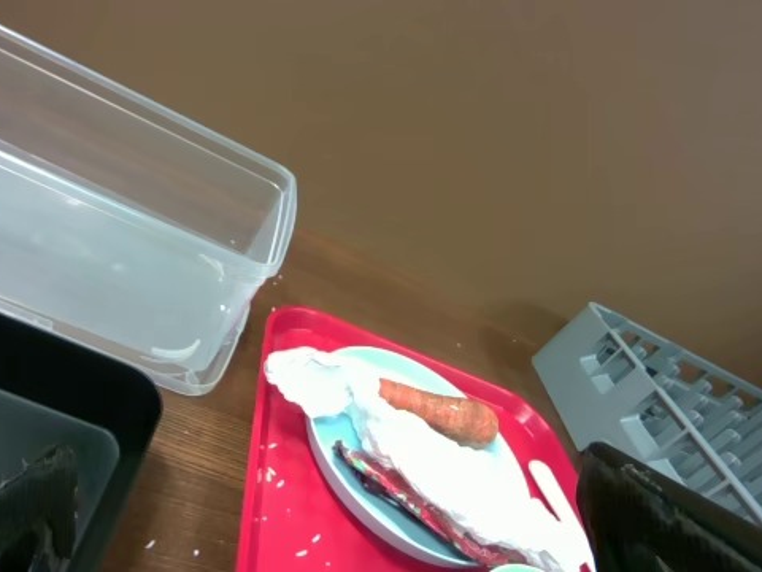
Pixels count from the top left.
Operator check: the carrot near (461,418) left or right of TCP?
Right
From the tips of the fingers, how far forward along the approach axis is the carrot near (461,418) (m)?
Roughly 0.242 m
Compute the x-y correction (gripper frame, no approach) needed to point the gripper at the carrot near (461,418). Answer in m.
0.099 m to the right; 0.193 m down
